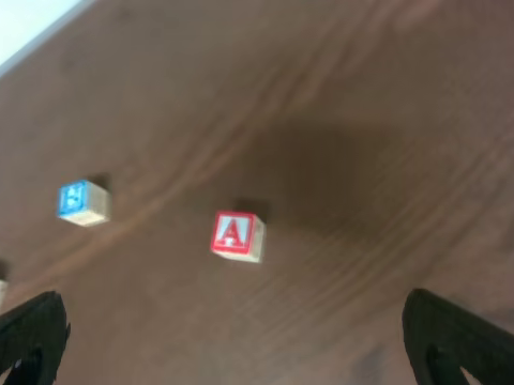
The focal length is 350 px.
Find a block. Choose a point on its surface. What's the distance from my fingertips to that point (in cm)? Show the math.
Where the fingertips would meet: at (228, 318), depth ≈ 9.5 cm
Block: at (240, 228), depth ≈ 24.6 cm
Ahead = object depth - fingertip depth = 24.6 - 9.5 = 15.1 cm
Right of the fingertips ≈ 0.8 cm
Down from the fingertips ≈ -0.8 cm
Straight-line distance = √(ahead² + right² + down²) = √(15.1² + 0.8² + (-0.8)²) = 15.1 cm
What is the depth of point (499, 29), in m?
0.265
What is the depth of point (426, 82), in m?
0.269
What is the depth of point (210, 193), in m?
0.299
